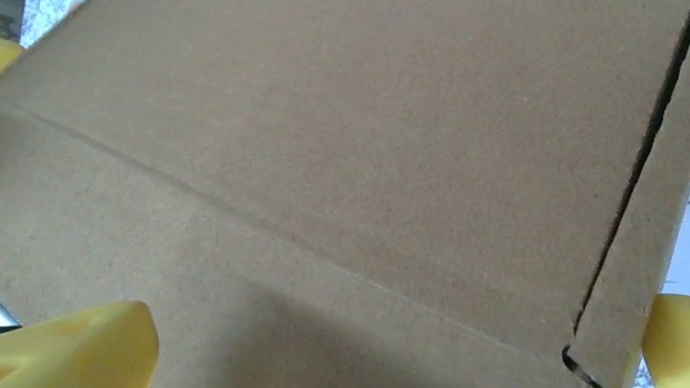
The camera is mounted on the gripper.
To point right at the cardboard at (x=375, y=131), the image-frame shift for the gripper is up.
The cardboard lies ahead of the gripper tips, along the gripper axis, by 42 millimetres.
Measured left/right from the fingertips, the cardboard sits 5 millimetres to the left.
